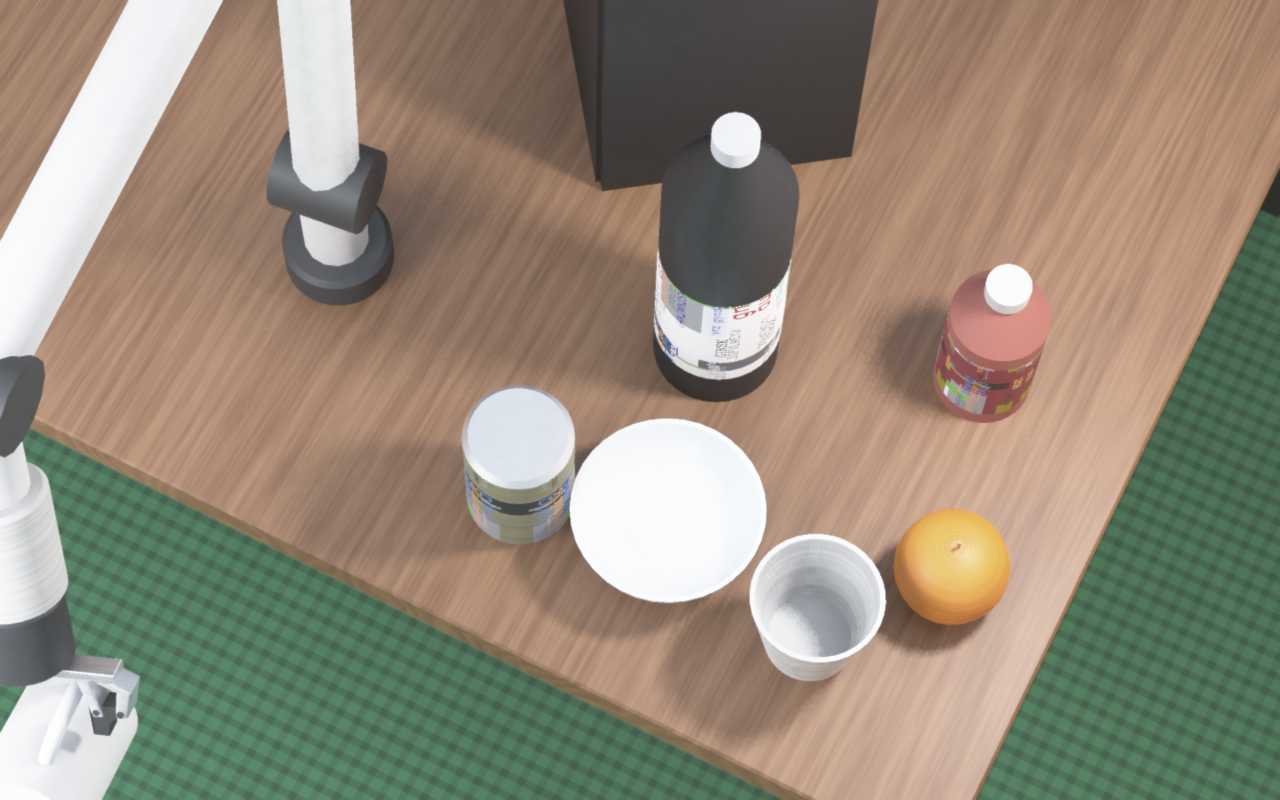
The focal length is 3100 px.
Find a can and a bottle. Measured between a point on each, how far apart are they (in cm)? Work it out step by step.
Can: pixel (519, 464), depth ≈ 202.4 cm
Bottle: pixel (723, 261), depth ≈ 195.9 cm
Difference in the image plane ≈ 18.4 cm
Depth difference = 202.4 - 195.9 = 6.5 cm
Distance = sqrt(difference in the image plane^2 + depth difference^2) = sqrt(18.4^2 + 6.5^2) = 19.5 cm
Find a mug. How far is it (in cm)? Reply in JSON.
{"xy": [59, 746], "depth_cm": 183.5}
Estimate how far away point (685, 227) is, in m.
1.950
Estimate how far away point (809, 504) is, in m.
2.135
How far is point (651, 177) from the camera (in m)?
2.221
